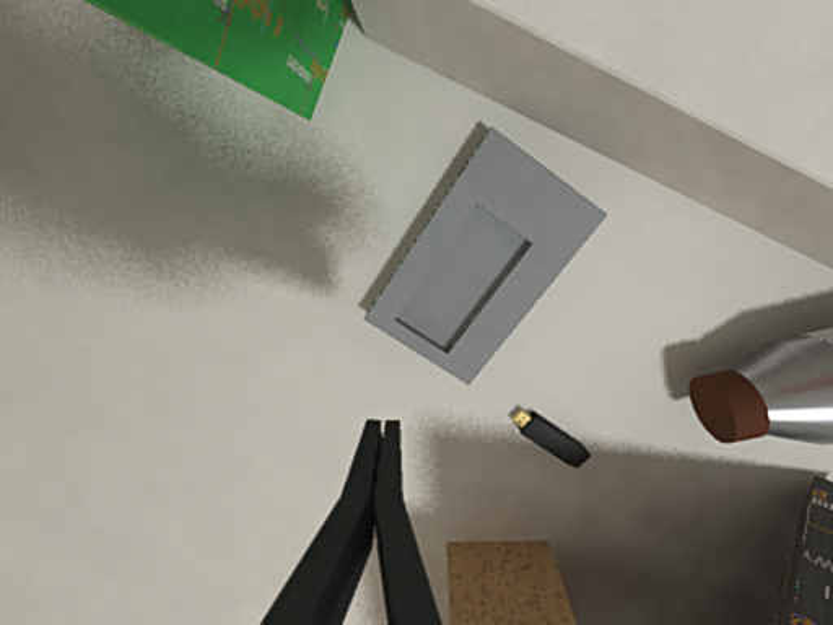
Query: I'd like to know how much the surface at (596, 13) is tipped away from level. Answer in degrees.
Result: 0°
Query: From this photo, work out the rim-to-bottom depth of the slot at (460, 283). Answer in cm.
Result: 0.5 centimetres
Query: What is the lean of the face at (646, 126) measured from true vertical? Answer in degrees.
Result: 0°
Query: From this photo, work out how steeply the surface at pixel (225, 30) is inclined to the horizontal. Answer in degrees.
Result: 90°
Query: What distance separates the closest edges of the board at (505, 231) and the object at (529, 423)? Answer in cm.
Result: 3.4 centimetres
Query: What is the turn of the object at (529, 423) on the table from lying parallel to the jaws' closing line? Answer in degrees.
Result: 35°
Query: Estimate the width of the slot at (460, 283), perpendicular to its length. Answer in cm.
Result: 3.0 centimetres
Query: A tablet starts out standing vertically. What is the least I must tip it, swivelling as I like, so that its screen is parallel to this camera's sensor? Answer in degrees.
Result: 72°
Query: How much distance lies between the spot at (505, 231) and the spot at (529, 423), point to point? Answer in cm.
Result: 9.9 centimetres
